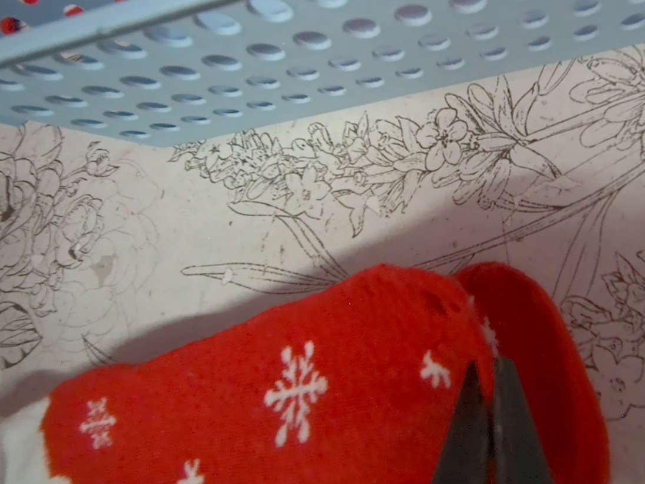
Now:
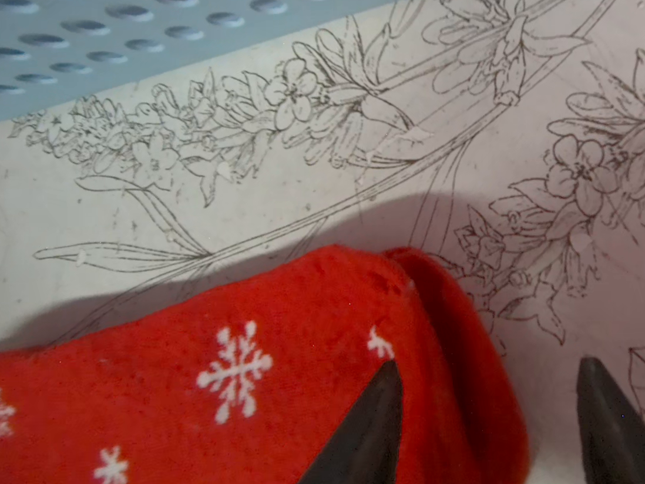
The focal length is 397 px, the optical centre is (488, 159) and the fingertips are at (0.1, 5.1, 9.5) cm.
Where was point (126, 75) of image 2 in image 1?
[284, 115]
